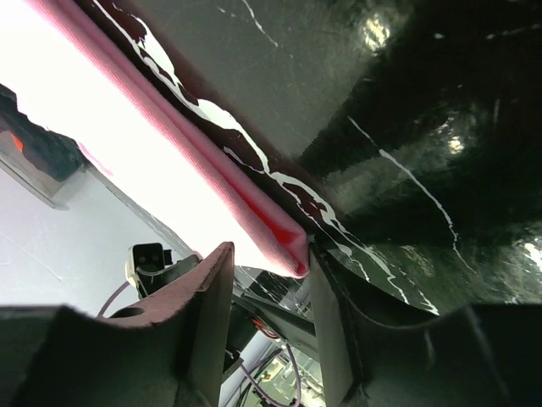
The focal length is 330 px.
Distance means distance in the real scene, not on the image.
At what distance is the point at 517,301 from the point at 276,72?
0.084 metres

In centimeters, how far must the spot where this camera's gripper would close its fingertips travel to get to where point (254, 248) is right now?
0.7

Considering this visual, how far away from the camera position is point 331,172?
0.097 metres

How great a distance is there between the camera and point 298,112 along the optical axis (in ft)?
0.283

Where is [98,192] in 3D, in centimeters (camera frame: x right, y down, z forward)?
(-41.2, -3.3, 77.3)

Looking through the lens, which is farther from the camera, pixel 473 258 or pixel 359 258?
pixel 359 258

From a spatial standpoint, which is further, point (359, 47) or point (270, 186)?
point (270, 186)

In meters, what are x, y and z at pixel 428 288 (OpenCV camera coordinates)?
(0.051, 0.027, 0.110)

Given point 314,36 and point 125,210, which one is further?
point 125,210

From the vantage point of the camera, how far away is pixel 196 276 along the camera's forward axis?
10.2 cm

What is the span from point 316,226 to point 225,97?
0.061m

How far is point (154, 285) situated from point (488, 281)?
1.196 ft

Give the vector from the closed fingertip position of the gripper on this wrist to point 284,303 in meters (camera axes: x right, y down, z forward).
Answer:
(0.012, 0.076, 0.179)

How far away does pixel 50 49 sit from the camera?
14.1 cm

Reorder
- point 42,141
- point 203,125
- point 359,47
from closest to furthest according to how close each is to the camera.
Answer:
point 359,47
point 203,125
point 42,141

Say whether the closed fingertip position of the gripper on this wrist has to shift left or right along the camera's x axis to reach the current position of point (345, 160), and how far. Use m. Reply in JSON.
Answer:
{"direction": "right", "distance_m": 0.021}

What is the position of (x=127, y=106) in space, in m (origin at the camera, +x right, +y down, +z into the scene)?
(-0.059, -0.040, 0.132)

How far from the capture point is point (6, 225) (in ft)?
2.304

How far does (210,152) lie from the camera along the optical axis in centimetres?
13.5

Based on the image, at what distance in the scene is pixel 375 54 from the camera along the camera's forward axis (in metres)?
0.059

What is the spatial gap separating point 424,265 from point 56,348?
9.6 cm

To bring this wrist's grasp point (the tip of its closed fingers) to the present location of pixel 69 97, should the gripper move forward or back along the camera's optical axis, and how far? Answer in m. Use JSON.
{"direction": "forward", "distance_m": 0.029}

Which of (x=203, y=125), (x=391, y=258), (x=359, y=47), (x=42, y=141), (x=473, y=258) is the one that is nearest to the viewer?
(x=359, y=47)

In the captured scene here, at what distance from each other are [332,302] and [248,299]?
42.5 centimetres

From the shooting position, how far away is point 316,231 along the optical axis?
0.449ft

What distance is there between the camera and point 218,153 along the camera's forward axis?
0.136m

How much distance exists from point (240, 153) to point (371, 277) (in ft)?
0.239
